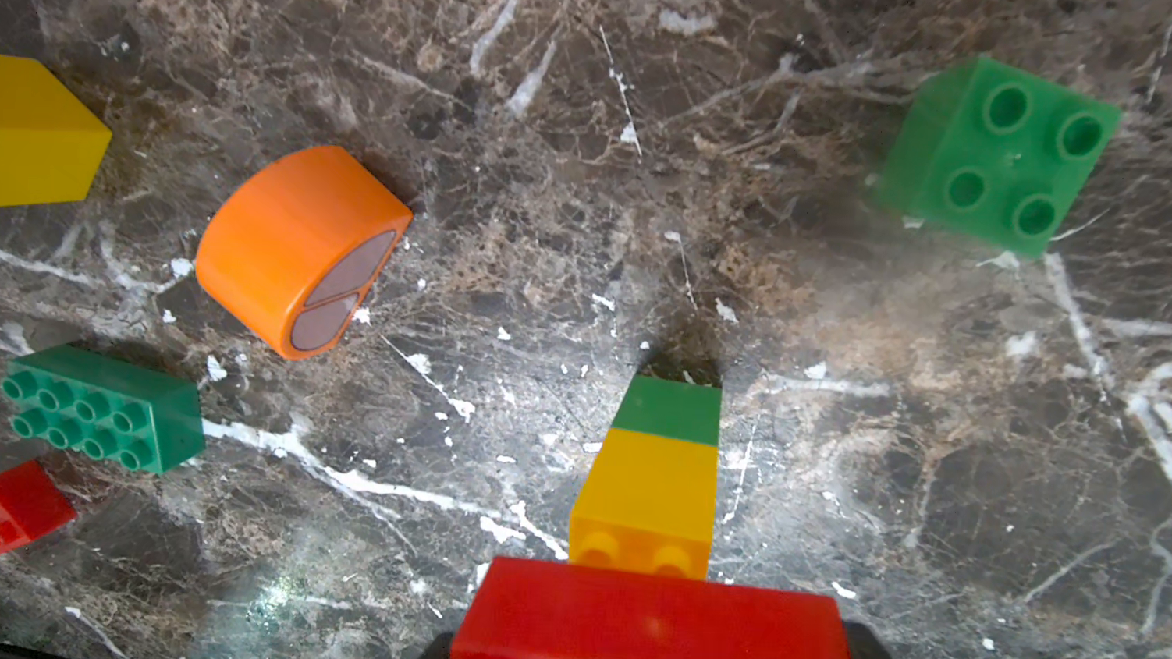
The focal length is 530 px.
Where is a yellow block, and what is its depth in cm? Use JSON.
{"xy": [645, 507], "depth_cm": 12.3}
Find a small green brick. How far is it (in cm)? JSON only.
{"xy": [671, 409], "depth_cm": 16.6}
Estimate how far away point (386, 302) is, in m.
0.19
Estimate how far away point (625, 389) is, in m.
0.19
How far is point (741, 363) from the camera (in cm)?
17.9
